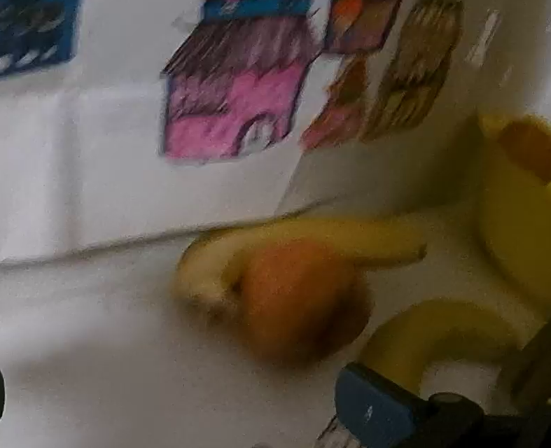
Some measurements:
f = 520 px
Does the spot at pixel (288, 147) appear deeper in the image than the spot at pixel (267, 21)? Return a boolean.
true
Which sits closer to the camera, the spot at pixel (398, 396) or the spot at pixel (309, 98), in this frame? Use a full sentence.
Looking at the spot at pixel (398, 396) and the spot at pixel (309, 98), what sits nearer the lens is the spot at pixel (398, 396).
The spot at pixel (420, 17) closer than 600 mm to the lens? Return a boolean.
true
Find the real distance, not the image one, between the spot at pixel (267, 21) and the spot at pixel (398, 396). Answer in millimeters. Use a full sentence.
From the spot at pixel (267, 21) to the spot at pixel (398, 396) it is 167 mm.
what is distance between the spot at pixel (56, 278) and the spot at pixel (309, 98)
Answer in millimeters. Use a full sentence.
The 3D distance between the spot at pixel (56, 278) and the spot at pixel (309, 98) comes to 156 mm.
how far away is the spot at pixel (420, 17) from the spot at pixel (108, 308)
Answer in millimeters. Use a full sentence.
Measured in 3D, the distance from the spot at pixel (108, 308) to the spot at pixel (420, 17) is 244 mm.
what depth is the spot at pixel (56, 278) at
Answer in millimeters. Use a full sentence.
The depth at the spot at pixel (56, 278) is 237 mm.
distance from camera to the spot at pixel (108, 308)? Answer in millimeters. Use a full sentence.
By my estimate, the spot at pixel (108, 308) is 251 mm from the camera.
